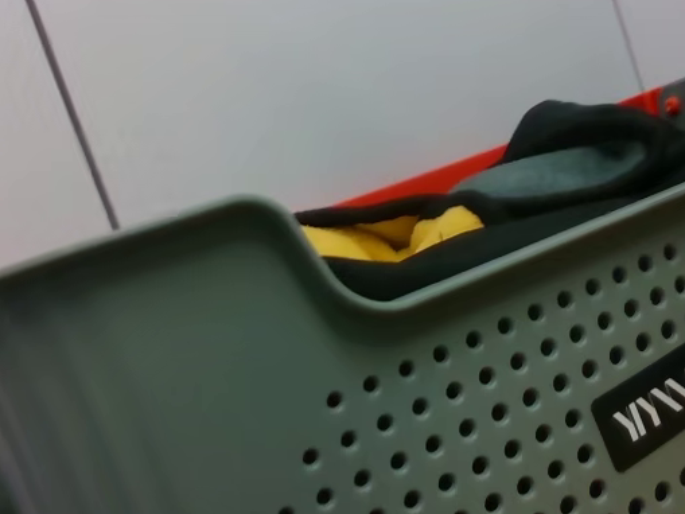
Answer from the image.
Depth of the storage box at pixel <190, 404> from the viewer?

7.0 inches.

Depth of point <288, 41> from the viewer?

18.3 inches.

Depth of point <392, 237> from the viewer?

12.0 inches.

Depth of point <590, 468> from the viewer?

8.4 inches.

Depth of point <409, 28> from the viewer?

19.6 inches.

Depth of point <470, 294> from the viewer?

8.0 inches.

